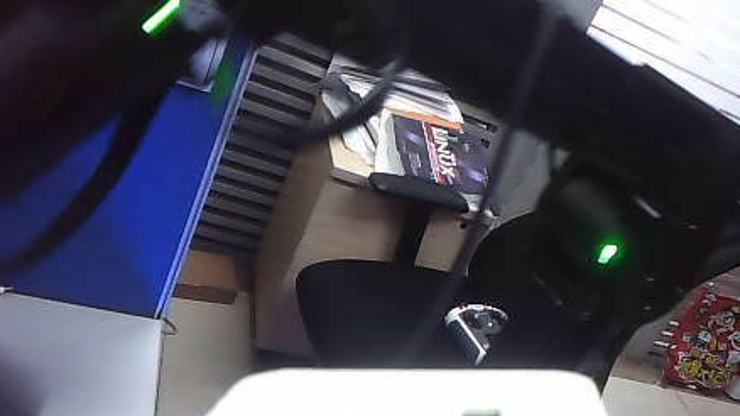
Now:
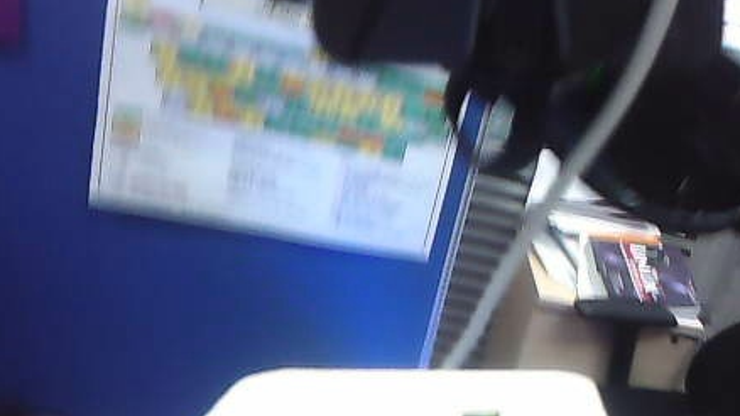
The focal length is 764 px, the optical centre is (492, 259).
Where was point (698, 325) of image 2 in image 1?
[488, 214]
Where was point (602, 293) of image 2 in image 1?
[398, 170]
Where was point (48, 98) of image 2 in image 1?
out of view
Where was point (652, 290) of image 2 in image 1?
[449, 174]
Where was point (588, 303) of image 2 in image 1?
[384, 180]
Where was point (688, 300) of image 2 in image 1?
[481, 188]
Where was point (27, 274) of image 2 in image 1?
out of view
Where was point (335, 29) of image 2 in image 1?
moved
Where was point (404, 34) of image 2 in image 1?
moved
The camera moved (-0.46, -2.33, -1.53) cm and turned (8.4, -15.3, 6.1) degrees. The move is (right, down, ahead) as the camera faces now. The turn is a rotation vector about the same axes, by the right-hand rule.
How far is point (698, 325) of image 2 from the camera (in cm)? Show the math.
Same point in image 1: (488, 214)
Lens distortion: small
Corrected for the turn = (488, 214) rotated by (-8.4, 15.3, -6.1) degrees = (698, 317)
Disparity in y = 317 - 325 = -8 px, too small to triangulate
Estimated depth: about 171.4 cm
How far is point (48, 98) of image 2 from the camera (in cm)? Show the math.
Same point in image 1: out of view, so can't triangulate
Estimated depth: about 63.2 cm
